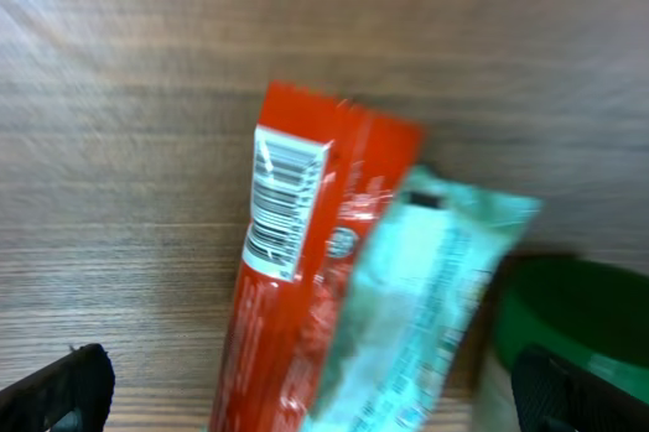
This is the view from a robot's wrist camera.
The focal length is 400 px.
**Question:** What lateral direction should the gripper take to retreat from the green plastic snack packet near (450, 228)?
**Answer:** left

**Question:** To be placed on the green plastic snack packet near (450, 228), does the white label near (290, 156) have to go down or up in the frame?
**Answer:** down

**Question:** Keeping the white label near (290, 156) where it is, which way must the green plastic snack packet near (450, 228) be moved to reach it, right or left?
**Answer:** left

